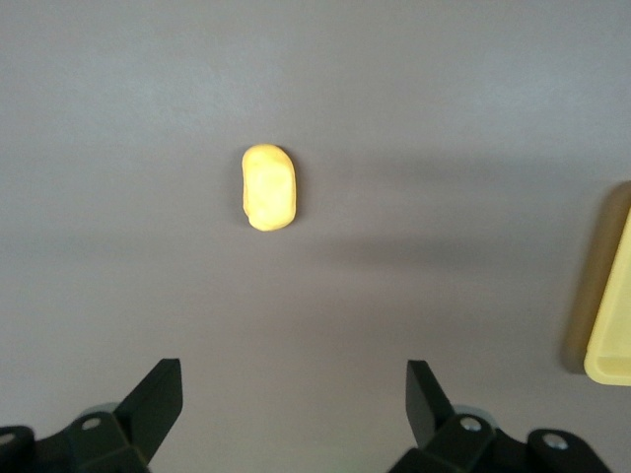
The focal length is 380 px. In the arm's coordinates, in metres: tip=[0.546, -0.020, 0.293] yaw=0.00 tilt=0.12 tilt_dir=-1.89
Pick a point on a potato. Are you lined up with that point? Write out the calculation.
Potato: at (270, 187)
Spot straight below the gripper: (318, 244)
Error right in the image ≈ -0.044 m
Error up in the image ≈ 0.071 m
Image right, in the arm's axes = (cos(yaw), sin(yaw)) = (cos(0.00), sin(0.00)) = (1.000, 0.000)
Image up, in the arm's axes = (-sin(yaw), cos(yaw)) = (0.000, 1.000)
Move = error right × image right + error up × image up = -0.044 × (1.000, 0.000) + 0.071 × (0.000, 1.000) = (-0.044, 0.071) m
Goal = tip + move = (0.546, -0.020) + (-0.044, 0.071) = (0.502, 0.051) m
Length of the move = √((-0.044)² + 0.071²) = 0.084 m
Lined up (within 0.02 m)? 0.084 ≥ 0.02, so no
